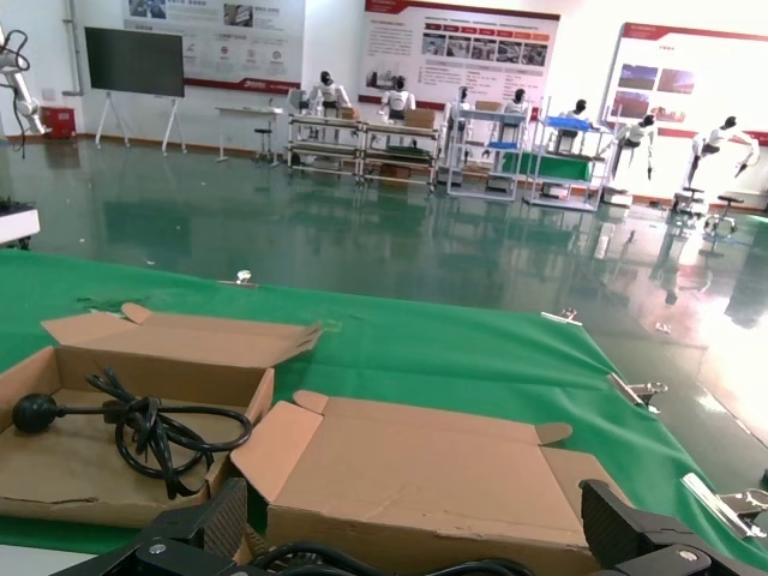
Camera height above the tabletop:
308mm
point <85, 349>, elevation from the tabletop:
49mm
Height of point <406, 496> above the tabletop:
36mm
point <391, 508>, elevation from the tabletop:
40mm
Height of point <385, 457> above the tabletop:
25mm
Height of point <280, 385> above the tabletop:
0mm
